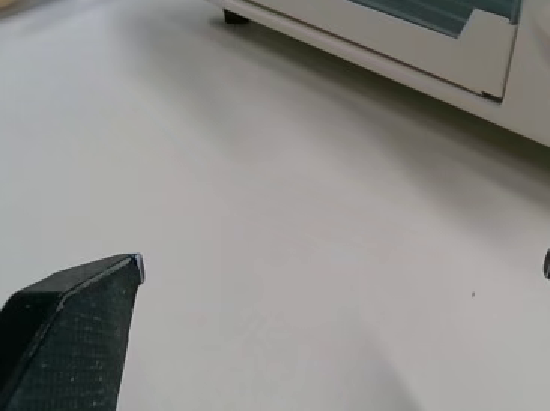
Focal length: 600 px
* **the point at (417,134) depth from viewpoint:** 10.8 inches.
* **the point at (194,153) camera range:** 10.5 inches.
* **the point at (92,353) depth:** 3.2 inches.
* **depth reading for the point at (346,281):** 7.4 inches.
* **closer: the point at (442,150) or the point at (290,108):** The point at (442,150).
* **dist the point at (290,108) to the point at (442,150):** 3.3 inches.
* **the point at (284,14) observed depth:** 12.7 inches.
